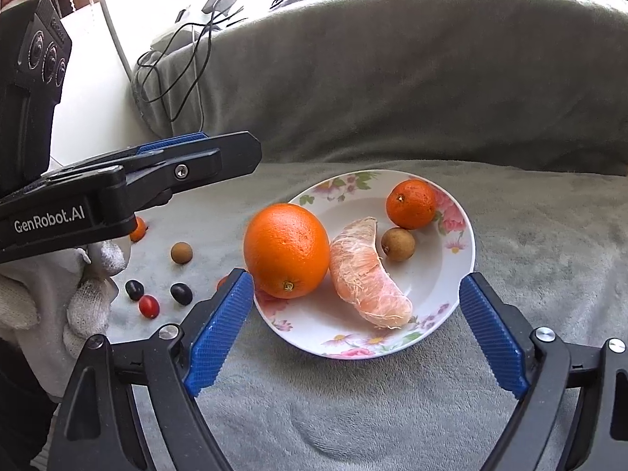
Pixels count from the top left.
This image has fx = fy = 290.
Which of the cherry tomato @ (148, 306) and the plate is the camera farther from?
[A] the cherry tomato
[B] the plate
A

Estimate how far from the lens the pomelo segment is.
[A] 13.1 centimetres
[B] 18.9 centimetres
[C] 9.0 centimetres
B

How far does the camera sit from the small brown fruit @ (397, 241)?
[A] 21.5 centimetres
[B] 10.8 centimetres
A

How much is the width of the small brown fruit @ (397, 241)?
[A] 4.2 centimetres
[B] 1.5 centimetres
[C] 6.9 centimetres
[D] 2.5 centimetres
D

